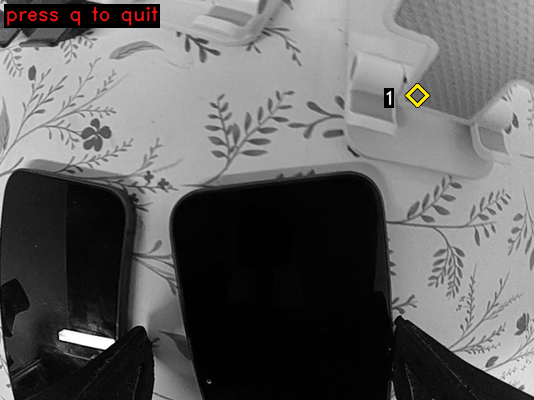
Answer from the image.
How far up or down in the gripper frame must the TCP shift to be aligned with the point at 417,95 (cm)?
8.3 centimetres up
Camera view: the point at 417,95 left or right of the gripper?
Right
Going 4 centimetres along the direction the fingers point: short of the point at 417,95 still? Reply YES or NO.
NO
